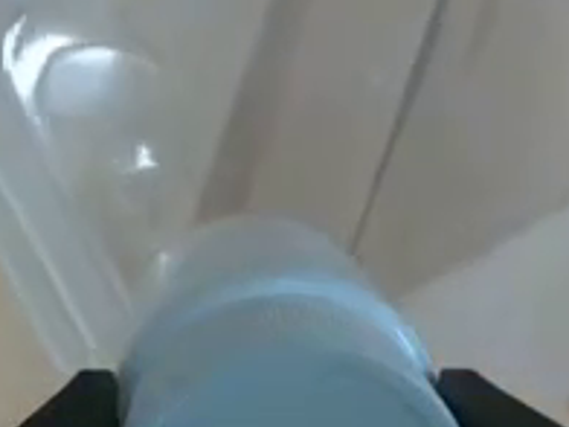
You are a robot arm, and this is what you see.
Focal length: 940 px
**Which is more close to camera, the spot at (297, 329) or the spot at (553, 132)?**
The spot at (297, 329)

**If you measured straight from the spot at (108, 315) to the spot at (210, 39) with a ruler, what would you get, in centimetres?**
8.0 cm

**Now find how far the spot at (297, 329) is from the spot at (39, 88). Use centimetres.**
17.8 cm

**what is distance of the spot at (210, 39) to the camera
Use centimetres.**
25.6 cm

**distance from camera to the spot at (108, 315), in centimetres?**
25.6 cm

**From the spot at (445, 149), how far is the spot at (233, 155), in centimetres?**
5.9 cm

